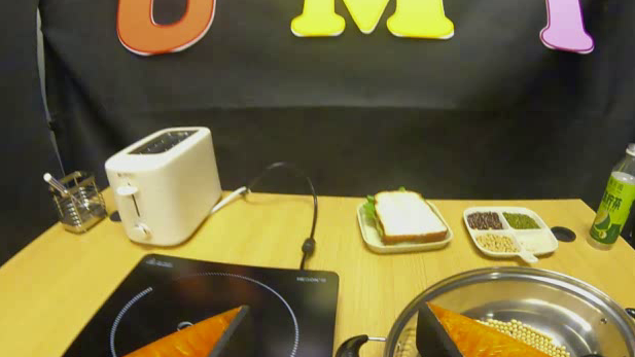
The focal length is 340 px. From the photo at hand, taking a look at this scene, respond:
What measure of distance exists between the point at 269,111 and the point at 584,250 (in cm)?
68.1

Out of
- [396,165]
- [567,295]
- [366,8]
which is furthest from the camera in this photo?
[396,165]

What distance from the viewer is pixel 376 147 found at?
2.272 ft

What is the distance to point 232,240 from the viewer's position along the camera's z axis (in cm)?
51.6

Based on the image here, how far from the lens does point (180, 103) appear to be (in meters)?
0.676

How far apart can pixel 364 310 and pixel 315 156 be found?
1.390ft

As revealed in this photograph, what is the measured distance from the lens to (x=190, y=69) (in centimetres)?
64.8

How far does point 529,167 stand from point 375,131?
388 mm

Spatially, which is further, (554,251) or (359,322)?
(554,251)

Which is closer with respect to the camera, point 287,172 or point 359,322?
point 359,322

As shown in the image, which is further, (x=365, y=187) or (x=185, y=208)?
(x=365, y=187)

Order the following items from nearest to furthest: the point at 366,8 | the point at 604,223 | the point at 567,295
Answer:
the point at 567,295 → the point at 604,223 → the point at 366,8

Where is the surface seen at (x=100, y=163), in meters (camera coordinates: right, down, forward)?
(-0.575, -0.043, 0.734)

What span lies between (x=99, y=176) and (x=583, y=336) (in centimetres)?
103.7

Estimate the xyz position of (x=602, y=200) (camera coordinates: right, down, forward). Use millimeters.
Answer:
(468, 44, 393)

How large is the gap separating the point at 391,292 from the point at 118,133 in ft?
2.369

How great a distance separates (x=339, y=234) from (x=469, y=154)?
0.373m

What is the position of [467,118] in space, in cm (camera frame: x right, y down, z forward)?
(32.2, -14.6, 64.5)

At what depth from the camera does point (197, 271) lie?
1.196ft

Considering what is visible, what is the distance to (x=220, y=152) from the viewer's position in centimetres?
72.3

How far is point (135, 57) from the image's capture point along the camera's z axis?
2.067 feet

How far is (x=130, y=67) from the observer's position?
639 millimetres

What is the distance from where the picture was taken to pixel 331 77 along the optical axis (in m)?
0.646
